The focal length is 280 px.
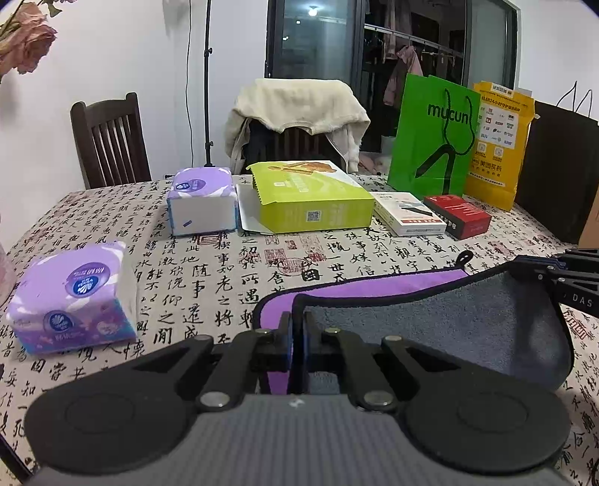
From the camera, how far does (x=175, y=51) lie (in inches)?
46.71

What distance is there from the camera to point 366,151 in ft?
11.19

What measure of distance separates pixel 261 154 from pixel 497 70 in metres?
2.43

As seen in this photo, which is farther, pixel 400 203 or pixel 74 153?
pixel 74 153

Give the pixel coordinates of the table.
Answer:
[224, 269]

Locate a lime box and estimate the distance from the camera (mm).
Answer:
[310,197], 388 mm

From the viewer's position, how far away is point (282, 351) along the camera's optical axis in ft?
0.30

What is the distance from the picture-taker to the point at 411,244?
0.40 meters

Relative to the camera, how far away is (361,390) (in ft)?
0.20

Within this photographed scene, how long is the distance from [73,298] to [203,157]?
1.55 metres

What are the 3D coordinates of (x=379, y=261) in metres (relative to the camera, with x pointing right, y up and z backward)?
(0.106, -0.017, -0.354)

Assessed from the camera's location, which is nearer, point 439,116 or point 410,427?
point 410,427

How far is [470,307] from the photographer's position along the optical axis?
0.655ft

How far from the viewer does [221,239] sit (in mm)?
381

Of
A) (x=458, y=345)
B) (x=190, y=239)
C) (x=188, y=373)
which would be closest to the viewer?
(x=188, y=373)

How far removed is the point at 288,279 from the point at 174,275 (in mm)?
136

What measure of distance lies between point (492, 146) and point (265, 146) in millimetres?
974

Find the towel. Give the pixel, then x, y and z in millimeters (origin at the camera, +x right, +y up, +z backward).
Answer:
(430, 329), at (100, -61, -187)

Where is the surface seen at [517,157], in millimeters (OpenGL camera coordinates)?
(532, 221, -491)

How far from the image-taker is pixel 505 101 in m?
0.43
